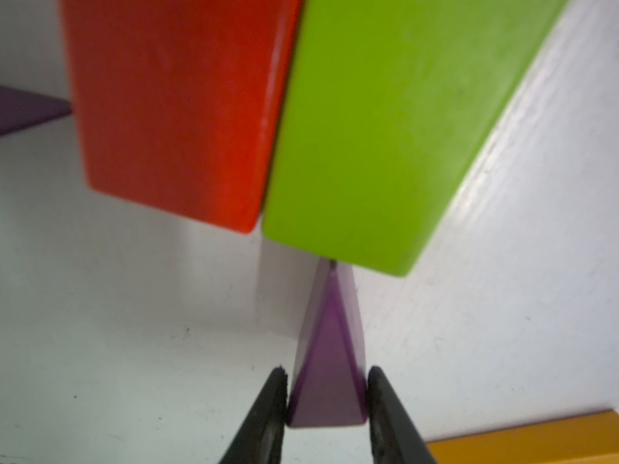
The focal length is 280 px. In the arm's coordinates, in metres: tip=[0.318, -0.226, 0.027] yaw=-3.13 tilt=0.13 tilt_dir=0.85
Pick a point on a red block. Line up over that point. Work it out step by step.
Red block: at (174, 97)
Spot straight below the gripper: (332, 335)
Gap right in the image ≈ -0.021 m
Gap up in the image ≈ 0.086 m
Image right, in the arm's axes = (cos(yaw), sin(yaw)) = (cos(-3.13), sin(-3.13)) = (-1.000, -0.012)
Image up, in the arm's axes = (-sin(yaw), cos(yaw)) = (0.012, -1.000)
Move = gap right × image right + gap up × image up = -0.021 × (-1.000, -0.012) + 0.086 × (0.012, -1.000) = (0.022, -0.086) m
New position = tip + move = (0.318, -0.226) + (0.022, -0.086) = (0.340, -0.312) m
Length of the move = √(0.022² + (-0.086)²) = 0.089 m
Lined up before the move (within 0.02 m)? 0.089 ≥ 0.02, so no
